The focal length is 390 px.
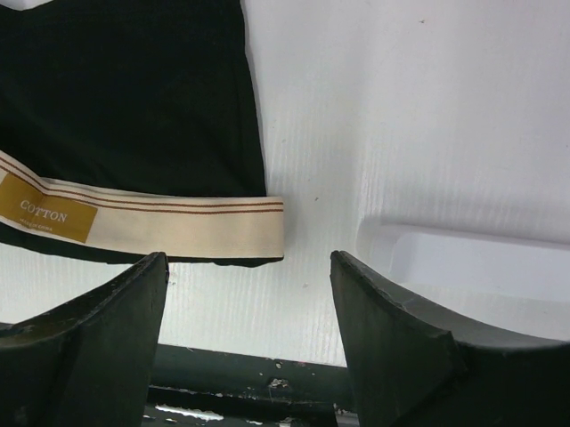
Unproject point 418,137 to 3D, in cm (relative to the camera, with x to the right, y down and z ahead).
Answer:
(7.3, -4.2, 22.1)

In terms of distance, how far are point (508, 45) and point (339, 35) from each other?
87mm

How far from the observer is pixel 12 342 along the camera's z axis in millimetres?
60

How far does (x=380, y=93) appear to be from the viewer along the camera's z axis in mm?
217

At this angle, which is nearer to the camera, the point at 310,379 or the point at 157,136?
the point at 157,136

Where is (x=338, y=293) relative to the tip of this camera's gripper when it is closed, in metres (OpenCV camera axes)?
(0.033, 0.010, -0.012)

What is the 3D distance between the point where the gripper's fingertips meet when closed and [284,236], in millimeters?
87

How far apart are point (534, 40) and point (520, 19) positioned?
0.013 m

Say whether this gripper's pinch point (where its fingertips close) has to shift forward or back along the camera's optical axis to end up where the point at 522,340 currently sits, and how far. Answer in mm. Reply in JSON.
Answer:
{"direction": "back", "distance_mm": 78}

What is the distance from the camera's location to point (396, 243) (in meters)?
0.209

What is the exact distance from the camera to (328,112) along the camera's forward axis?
0.722 feet

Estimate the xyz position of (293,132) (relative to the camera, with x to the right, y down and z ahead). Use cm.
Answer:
(0.4, -4.7, 22.3)

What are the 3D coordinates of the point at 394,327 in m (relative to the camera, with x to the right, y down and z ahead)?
(0.023, 0.025, 0.085)

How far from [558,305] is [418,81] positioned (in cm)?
15.3

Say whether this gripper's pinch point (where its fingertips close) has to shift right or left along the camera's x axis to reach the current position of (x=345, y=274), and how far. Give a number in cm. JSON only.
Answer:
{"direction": "right", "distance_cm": 3.4}

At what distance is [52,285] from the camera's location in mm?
248

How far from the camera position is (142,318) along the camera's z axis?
112mm

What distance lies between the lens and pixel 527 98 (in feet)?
0.706

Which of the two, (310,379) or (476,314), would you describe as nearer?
(476,314)

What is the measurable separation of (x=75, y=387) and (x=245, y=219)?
151mm

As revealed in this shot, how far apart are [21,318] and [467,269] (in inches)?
11.27

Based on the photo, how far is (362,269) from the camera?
0.123 m

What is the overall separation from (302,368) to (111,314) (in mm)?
203

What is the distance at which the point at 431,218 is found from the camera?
229mm

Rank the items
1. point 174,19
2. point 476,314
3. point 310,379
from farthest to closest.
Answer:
1. point 310,379
2. point 476,314
3. point 174,19

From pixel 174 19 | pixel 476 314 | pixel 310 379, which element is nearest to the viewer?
pixel 174 19

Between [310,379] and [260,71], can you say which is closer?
[260,71]
